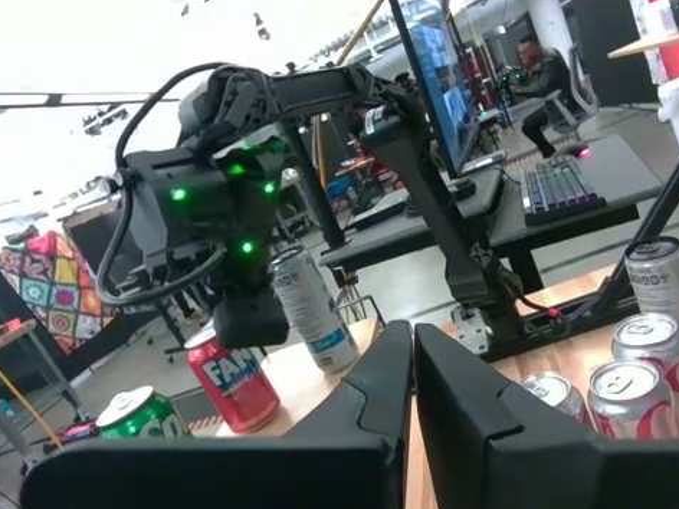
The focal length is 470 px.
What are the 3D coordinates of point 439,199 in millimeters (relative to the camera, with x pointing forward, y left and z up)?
(614, -134, 74)

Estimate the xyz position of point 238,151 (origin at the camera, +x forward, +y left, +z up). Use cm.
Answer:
(39.8, 8.4, 8.6)

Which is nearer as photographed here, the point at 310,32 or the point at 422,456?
the point at 422,456

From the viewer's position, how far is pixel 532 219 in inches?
37.09

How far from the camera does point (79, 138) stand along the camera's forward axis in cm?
480.9

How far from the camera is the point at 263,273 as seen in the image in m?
0.44

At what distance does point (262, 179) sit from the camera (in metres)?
0.40

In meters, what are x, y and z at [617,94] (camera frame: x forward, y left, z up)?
(4.559, -2.839, 1.637)

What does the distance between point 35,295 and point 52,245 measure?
573mm

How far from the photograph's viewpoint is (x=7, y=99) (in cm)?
333.9

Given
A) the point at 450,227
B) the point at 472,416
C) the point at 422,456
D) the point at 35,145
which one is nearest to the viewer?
the point at 472,416

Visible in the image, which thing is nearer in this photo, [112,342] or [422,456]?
[422,456]

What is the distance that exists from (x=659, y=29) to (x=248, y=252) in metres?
3.06

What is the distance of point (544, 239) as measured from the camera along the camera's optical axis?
94.0 centimetres

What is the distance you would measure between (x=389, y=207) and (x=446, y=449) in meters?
1.21

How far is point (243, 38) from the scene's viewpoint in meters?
4.53

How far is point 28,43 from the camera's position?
11.350 feet

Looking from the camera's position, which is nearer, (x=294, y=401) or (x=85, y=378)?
(x=294, y=401)

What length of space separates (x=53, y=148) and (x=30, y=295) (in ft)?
5.39

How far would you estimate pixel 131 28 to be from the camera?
3.95m

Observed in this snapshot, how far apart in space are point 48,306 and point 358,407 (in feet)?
20.28

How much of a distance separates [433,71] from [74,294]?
217.61 inches

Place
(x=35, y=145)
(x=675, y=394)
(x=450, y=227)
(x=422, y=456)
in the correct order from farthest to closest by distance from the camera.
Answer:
1. (x=35, y=145)
2. (x=450, y=227)
3. (x=422, y=456)
4. (x=675, y=394)
